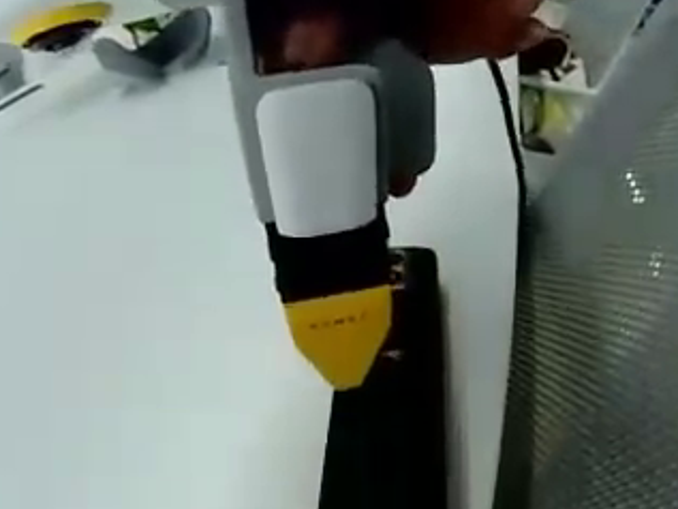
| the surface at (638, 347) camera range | 13.0cm. |
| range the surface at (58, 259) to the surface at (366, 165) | 25.6cm. |
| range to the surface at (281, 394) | 16.3cm. |
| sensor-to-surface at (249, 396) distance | 16.4cm. |
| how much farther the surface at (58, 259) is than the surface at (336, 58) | 18.0cm. |
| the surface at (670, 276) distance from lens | 12.7cm. |
